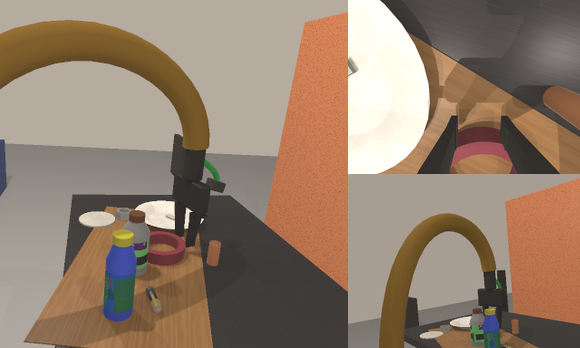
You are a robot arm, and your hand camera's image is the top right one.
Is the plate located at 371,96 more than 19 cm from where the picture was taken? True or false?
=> False
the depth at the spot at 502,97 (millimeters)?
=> 133 mm
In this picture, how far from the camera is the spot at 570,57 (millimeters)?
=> 121 mm
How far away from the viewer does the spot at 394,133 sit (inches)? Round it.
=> 5 in
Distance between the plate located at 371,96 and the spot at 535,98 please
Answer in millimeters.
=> 163 mm
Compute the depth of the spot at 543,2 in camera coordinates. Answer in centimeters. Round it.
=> 11 cm
